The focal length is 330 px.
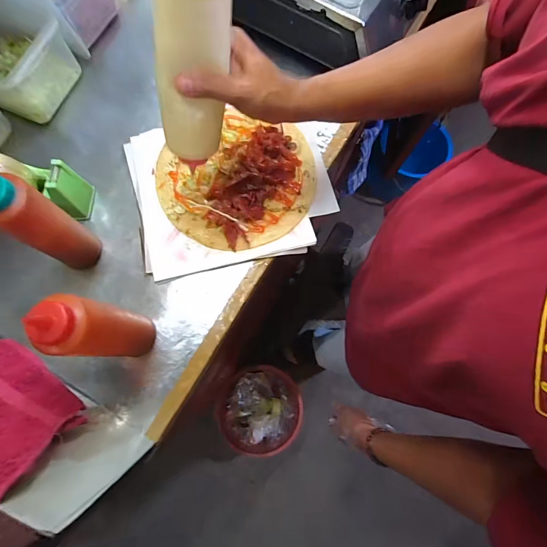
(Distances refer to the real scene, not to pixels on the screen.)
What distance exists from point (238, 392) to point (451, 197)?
1.116m

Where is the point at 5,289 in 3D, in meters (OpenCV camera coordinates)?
(-0.412, 0.025, 0.503)

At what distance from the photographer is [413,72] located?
1.234ft

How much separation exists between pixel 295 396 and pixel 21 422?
1051 millimetres

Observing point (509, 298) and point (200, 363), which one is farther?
point (200, 363)

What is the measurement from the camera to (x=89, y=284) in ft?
1.635

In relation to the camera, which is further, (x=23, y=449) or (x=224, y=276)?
(x=224, y=276)

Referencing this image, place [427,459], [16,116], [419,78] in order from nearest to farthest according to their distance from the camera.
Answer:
1. [419,78]
2. [427,459]
3. [16,116]

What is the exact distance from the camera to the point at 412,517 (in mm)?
1527

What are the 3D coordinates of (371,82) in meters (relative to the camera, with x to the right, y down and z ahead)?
(0.115, -0.224, 0.384)

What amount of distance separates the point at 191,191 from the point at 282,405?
0.949m

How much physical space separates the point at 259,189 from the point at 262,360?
3.174ft

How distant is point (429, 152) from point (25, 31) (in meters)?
1.247

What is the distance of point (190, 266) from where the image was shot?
0.501m

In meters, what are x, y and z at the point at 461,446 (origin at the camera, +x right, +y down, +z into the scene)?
(0.249, 0.229, 0.432)

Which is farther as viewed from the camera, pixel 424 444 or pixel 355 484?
pixel 355 484

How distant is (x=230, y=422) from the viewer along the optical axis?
1.184 meters

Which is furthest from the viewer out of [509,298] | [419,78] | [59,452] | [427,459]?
[427,459]

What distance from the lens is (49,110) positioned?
1.824 feet

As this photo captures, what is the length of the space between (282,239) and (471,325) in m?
0.316

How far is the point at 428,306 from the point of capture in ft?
0.965

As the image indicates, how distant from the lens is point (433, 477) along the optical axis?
0.431m

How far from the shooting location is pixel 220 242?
0.510 metres
